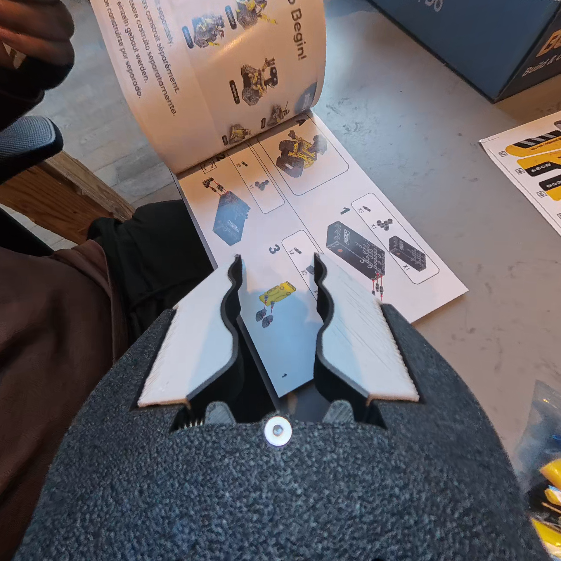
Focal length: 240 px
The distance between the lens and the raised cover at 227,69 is fifteen centimetres.
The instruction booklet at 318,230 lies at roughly seventeen centimetres from the camera.
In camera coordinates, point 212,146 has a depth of eighteen centimetres.
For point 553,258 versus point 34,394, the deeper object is point 34,394.
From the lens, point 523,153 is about seventeen centimetres away.
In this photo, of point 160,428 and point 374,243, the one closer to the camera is point 160,428.
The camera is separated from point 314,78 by seventeen centimetres.
